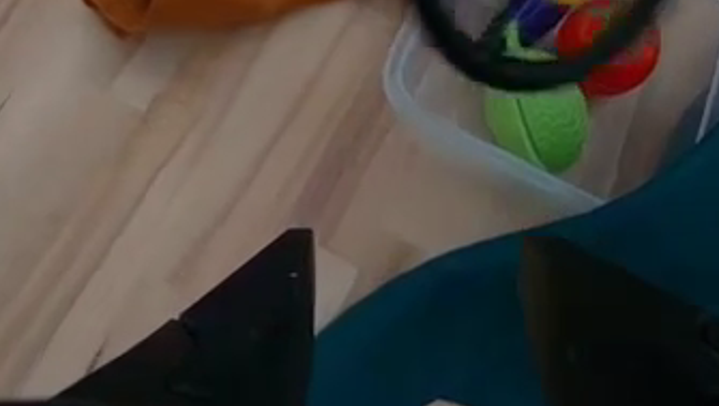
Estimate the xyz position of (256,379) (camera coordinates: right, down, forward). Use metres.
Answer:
(-0.010, 0.017, 0.070)

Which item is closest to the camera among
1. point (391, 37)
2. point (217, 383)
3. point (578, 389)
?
point (217, 383)

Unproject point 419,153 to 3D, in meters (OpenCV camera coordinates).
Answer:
(0.033, -0.028, 0.384)

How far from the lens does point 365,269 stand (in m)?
0.365

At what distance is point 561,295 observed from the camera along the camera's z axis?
90 mm

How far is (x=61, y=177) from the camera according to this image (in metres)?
0.350

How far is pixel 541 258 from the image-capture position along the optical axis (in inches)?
3.81

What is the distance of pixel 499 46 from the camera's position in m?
0.376

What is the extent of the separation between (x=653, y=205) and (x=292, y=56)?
7.98 inches

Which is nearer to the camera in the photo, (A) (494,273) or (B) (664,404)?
(B) (664,404)

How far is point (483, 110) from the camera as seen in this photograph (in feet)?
1.293

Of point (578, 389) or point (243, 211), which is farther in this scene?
point (243, 211)

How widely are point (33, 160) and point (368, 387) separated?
202 millimetres

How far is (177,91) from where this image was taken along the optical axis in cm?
37.0

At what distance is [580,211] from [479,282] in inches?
2.22

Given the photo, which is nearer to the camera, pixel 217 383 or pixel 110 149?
pixel 217 383

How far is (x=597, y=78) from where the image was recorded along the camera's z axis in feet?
1.214

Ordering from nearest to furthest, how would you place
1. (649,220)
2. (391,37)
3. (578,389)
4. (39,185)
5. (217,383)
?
(217,383)
(578,389)
(649,220)
(39,185)
(391,37)

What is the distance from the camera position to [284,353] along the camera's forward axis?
3.26 inches

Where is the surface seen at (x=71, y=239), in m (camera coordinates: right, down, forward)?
(-0.142, 0.018, 0.344)

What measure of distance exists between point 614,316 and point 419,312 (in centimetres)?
25.7

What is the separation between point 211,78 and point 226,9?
0.038 m

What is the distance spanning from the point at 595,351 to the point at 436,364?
0.272 m
